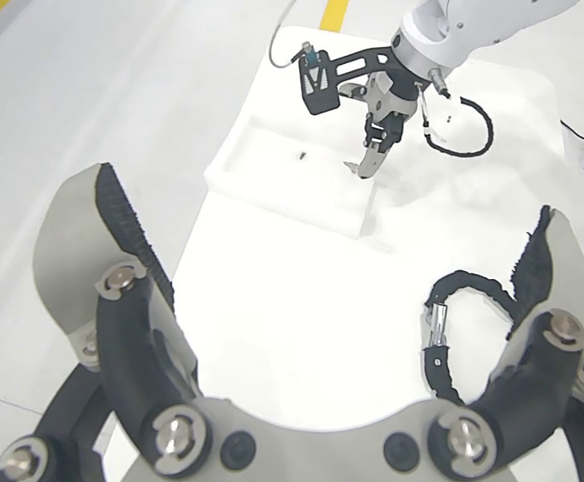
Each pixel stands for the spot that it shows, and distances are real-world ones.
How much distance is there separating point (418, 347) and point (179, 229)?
93.3cm

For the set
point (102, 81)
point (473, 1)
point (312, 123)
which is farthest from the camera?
point (102, 81)

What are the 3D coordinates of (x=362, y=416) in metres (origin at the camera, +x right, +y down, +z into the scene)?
(0.088, 0.216, 0.501)

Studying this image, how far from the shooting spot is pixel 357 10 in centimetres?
167.8

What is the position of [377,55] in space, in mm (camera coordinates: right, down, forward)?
(87, -190, 367)

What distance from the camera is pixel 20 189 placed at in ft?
4.42

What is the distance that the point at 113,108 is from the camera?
1472mm

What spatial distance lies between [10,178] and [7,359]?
24.49 inches

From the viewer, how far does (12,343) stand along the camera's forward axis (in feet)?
3.77

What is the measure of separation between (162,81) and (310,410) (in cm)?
144.1

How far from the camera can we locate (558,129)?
2.144 ft

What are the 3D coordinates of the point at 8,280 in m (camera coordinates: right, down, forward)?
(-0.855, 0.117, 1.221)

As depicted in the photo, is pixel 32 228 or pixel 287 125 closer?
pixel 287 125

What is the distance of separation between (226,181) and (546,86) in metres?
0.66

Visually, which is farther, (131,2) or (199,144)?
(131,2)

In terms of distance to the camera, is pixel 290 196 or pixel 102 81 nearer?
pixel 290 196

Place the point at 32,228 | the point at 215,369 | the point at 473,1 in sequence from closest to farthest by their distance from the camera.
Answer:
the point at 473,1
the point at 215,369
the point at 32,228

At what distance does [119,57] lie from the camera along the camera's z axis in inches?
62.28

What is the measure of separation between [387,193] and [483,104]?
0.29 m

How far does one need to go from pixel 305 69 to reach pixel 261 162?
0.26 metres

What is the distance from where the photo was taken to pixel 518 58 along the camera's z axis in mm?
1564

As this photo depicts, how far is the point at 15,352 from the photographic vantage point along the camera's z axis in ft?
3.74

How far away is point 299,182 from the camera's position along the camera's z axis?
61.2cm
